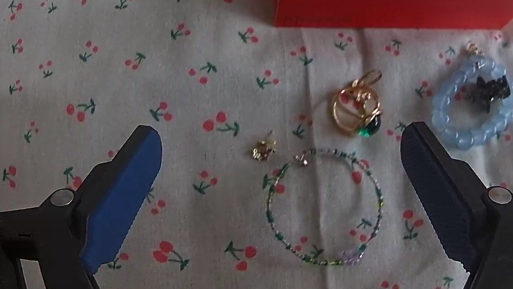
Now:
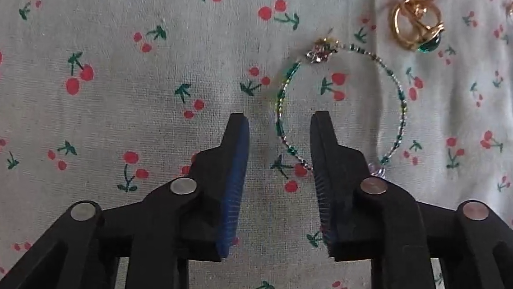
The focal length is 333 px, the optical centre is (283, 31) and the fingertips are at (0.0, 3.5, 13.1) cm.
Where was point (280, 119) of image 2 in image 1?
[228, 211]
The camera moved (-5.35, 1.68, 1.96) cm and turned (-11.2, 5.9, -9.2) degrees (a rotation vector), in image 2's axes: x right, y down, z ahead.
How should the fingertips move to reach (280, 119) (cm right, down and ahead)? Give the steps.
In image 1: (228, 211)
Lens distortion: too large to triangulate
Depth: about 13.6 cm
Right of the camera = (x - centre x) * depth / focal length = (280 - 283) * 13.6 / 333 = -0.1 cm
Down from the camera = (y - centre y) * depth / focal length = (119 - 31) * 13.6 / 333 = 3.6 cm
From the fingertips = (right, down, depth) - fingertips = (-0.1, 3.6, 13.6) - (0.0, 3.5, 13.1) = (-0.1, 0.1, 0.5) cm
Would closing now pinch that exact spot? yes
